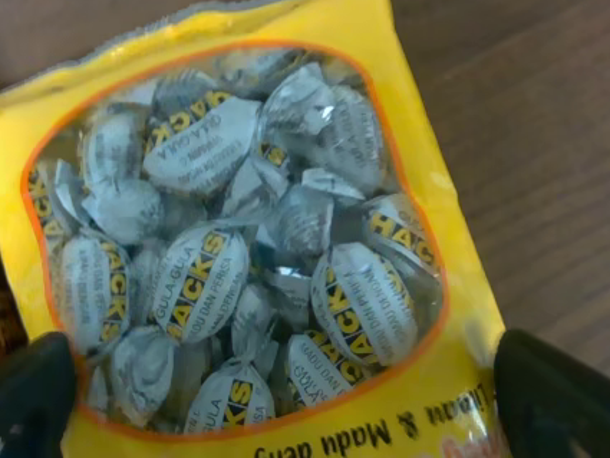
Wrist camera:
- Does the yellow candy bag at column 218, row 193 lie closer than 0.018 metres to the tips of the claw? True or false?
- False
